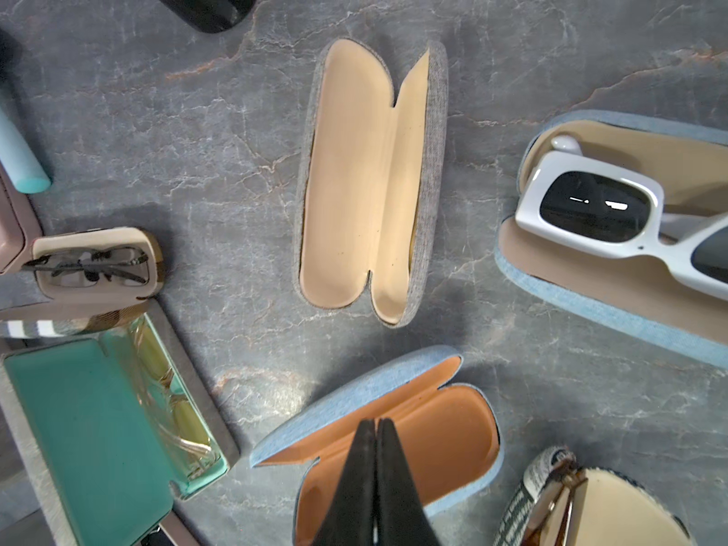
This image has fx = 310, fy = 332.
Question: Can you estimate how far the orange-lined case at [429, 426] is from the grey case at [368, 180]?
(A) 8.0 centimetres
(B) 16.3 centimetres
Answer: B

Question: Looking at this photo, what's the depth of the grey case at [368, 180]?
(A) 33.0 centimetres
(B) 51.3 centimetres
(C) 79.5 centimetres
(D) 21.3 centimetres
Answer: D

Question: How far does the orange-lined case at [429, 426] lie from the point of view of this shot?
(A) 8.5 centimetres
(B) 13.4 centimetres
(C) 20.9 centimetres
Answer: C

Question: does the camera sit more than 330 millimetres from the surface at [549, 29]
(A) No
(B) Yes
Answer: A

